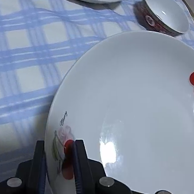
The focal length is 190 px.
Estimate the camera's range to the large white cherry plate at pixel x=142, y=118. No need to be exact. Answer: 16 cm
Depth ordering question: the point at x=148, y=150 in front of the point at x=13, y=79 relative to the camera? (yes/no) Answer: yes
From the camera, how far is the point at x=81, y=176? No need to be exact. Answer: 8 cm
I want to know how far the point at x=168, y=54 is from the camera. No need to be exact. Answer: 16 cm
Looking at this photo, is the point at x=179, y=164 farther from the camera than the point at x=15, y=190? (yes/no) Answer: yes
The point at x=173, y=50 is how far from the camera? No need to be exact. Answer: 16 cm
